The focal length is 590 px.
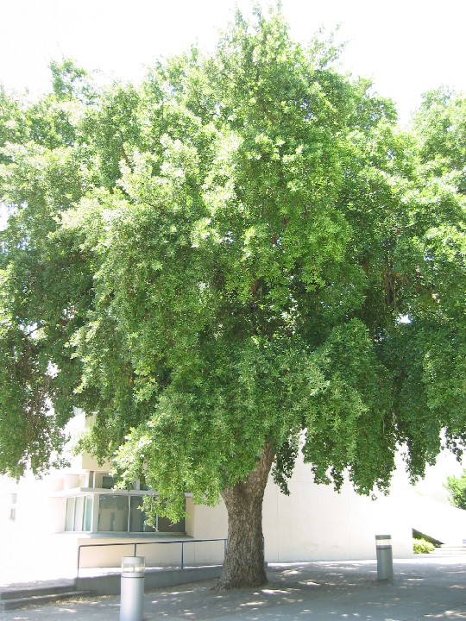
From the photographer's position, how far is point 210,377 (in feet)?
36.6

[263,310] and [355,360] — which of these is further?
[263,310]

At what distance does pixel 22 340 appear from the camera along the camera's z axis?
1389 centimetres

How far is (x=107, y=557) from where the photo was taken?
18000 mm

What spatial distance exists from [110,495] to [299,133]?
13734 mm

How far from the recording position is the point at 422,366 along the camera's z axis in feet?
35.5

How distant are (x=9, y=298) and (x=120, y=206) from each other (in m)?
4.60

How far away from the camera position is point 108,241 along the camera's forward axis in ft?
33.8

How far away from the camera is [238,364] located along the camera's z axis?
10492 millimetres

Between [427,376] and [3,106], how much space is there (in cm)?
1205

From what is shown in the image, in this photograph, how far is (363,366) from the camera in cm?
1077

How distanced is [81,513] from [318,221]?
47.8ft

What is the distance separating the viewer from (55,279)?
1359 cm

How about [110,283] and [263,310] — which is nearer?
[110,283]

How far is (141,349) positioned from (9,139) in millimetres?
7714

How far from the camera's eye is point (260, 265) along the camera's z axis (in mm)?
11062

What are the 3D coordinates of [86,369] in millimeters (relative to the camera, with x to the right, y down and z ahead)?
(-2869, 1159, 11516)

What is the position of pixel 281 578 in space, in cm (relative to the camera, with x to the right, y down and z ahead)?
(140, 771, 1689)

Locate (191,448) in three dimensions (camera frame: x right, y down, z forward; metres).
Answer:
(-0.72, 2.38, 10.07)

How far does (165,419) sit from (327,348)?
10.3 ft
